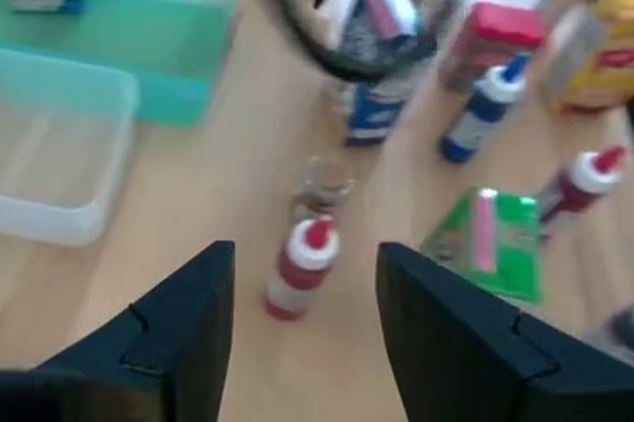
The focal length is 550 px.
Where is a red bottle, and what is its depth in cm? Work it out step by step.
Position in the image: (587, 180)
Endpoints: (563, 169), (591, 205)
Size in pixels = sqrt((591 - 563)**2 + (205 - 169)**2) = 46 px
Actual size ~ 3.2 cm
Distance from the camera = focal length * actual size / size in pixels = 550 * 3.2 / 46 = 38.3 cm
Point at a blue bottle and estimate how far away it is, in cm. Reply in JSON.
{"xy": [501, 86], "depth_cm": 42.7}
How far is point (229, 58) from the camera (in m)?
0.535
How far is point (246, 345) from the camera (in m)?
0.378
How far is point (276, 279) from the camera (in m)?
0.361
